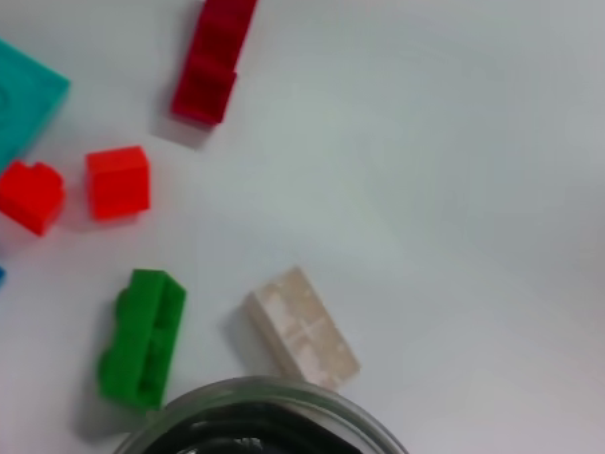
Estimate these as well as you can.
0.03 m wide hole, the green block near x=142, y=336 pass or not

Yes

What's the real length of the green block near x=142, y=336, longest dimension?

0.034 m

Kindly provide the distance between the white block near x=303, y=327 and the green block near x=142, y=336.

0.043 m

